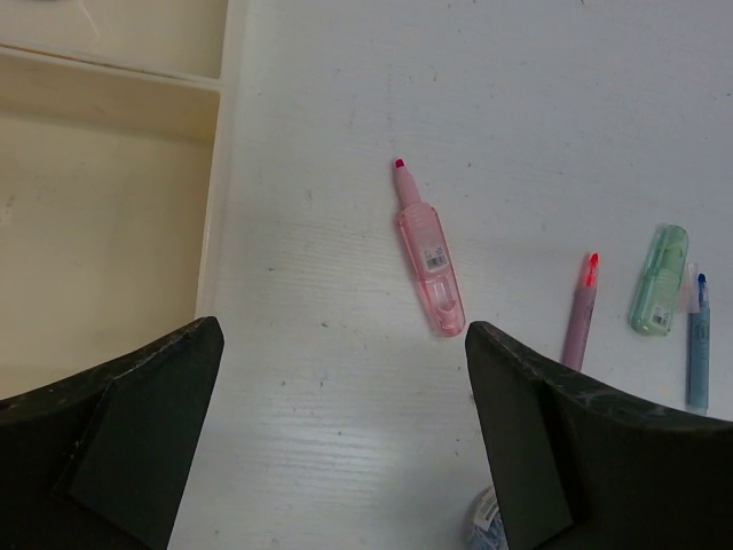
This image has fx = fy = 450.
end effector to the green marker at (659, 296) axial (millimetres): 115
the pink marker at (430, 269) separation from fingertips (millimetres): 146
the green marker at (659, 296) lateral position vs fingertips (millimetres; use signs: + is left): -223
